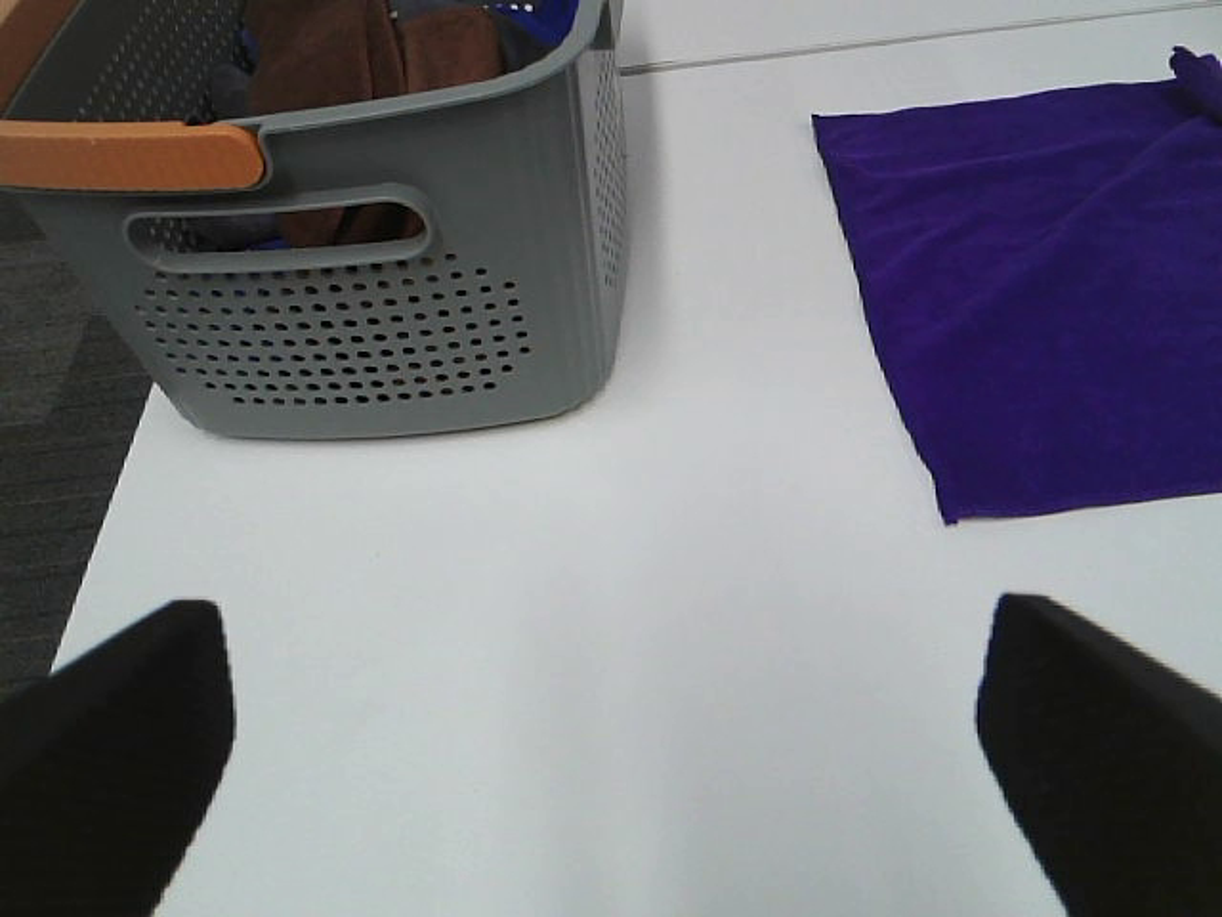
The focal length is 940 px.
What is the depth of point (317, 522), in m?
0.454
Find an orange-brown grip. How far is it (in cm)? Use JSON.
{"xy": [125, 155], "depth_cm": 33.4}
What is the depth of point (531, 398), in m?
0.459
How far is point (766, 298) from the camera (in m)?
0.520
